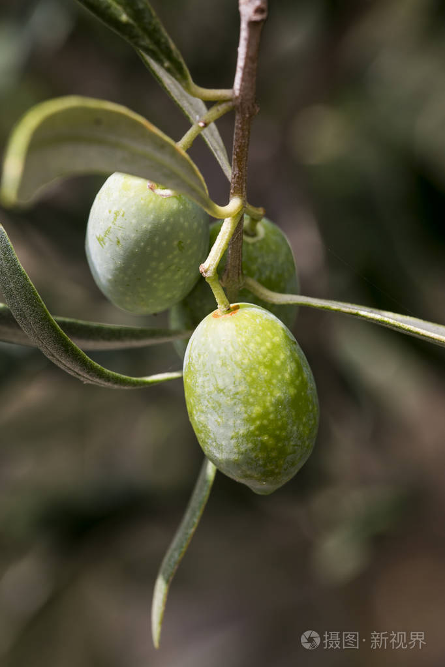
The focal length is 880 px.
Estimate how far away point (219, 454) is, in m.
0.105
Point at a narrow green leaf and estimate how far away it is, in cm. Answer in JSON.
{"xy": [179, 546], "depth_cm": 12.8}
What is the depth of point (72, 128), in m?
0.079
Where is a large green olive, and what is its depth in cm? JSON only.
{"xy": [250, 397], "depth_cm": 10.3}
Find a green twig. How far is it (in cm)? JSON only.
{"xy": [204, 123], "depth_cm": 10.1}
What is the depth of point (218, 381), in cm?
10.3
